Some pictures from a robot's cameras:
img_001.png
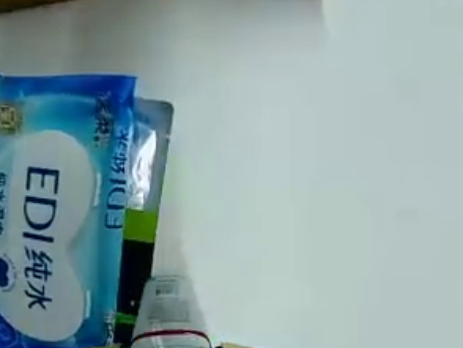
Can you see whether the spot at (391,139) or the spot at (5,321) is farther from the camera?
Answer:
The spot at (391,139).
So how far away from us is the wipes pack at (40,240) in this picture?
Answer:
5.5 inches.
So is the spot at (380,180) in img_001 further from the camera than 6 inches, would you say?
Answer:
Yes.
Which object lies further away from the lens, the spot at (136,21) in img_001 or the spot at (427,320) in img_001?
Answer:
The spot at (427,320) in img_001.
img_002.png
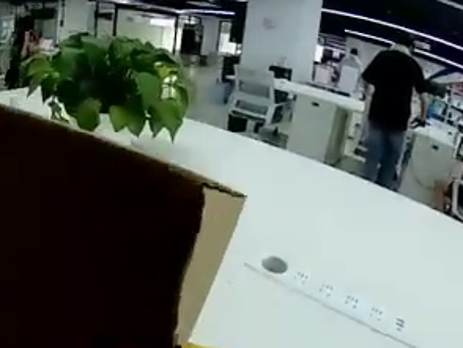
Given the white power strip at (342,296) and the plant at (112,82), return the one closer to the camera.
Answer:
The white power strip.
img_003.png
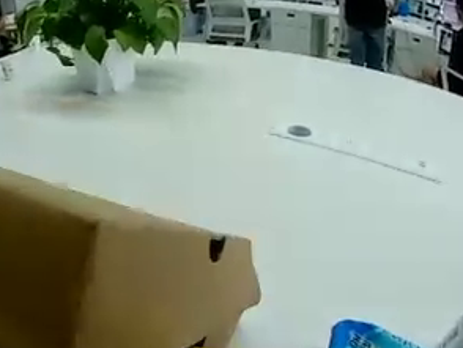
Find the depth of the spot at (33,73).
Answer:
38.2 inches.
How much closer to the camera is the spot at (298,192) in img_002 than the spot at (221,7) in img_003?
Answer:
93.5 inches.
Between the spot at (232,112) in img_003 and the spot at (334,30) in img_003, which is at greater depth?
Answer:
The spot at (334,30) in img_003.
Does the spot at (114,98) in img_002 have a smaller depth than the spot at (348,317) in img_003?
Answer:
No.
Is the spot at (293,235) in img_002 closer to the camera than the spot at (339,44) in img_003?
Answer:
Yes.
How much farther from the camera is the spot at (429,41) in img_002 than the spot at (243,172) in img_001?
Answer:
201.7 inches.
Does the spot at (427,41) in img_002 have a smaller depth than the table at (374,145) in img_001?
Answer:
No.
